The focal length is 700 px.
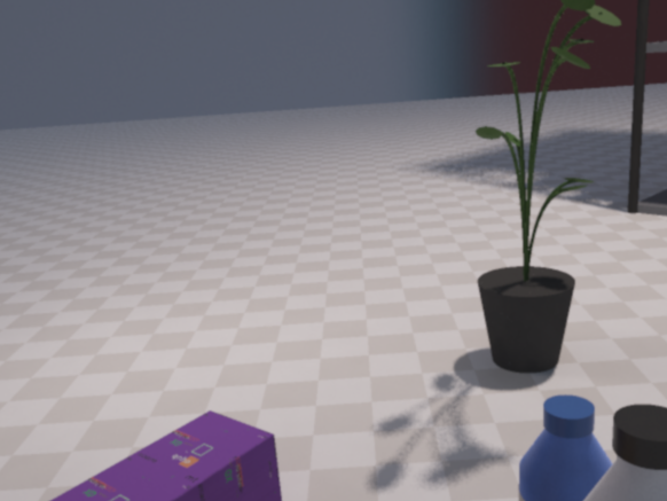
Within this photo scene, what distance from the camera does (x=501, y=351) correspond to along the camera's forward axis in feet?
2.558

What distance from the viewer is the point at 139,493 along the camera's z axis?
501mm

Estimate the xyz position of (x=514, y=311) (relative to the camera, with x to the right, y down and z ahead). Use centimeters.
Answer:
(19.5, 6.6, 74.5)

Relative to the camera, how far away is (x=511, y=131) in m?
2.835

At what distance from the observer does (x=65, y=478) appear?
2.132 ft

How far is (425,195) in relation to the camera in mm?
1745

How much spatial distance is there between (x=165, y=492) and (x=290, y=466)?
0.529 ft

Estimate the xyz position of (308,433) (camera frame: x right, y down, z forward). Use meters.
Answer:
(-0.024, 0.182, 0.689)

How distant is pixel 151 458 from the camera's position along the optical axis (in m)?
0.546

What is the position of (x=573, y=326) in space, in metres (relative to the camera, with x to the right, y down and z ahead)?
(0.311, 0.098, 0.889)

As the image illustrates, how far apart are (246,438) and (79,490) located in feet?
0.420

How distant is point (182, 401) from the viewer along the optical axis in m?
0.778

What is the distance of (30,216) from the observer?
6.145 ft

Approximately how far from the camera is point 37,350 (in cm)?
96.1
